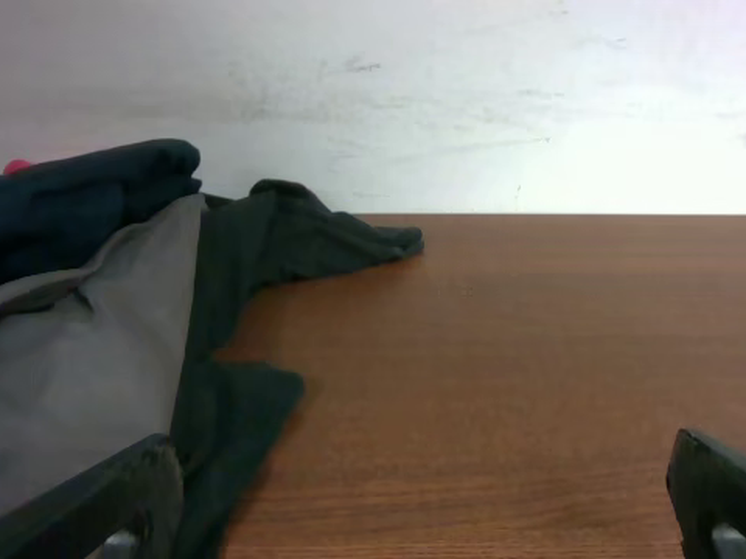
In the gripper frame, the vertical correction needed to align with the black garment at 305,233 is 91 mm down.
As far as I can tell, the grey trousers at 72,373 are 243 mm from the camera.
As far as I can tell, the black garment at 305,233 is 458 mm from the camera.
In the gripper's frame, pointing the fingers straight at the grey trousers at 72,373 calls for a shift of 173 mm to the left and 75 mm down.
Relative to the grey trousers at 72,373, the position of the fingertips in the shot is lower.
